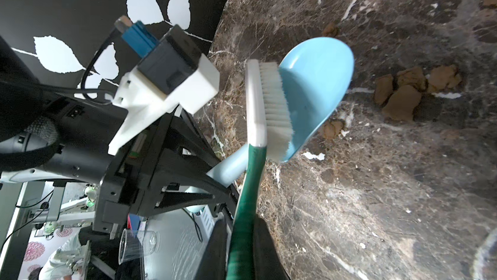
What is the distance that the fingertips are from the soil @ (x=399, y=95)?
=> 7.4 inches from the fingertips.
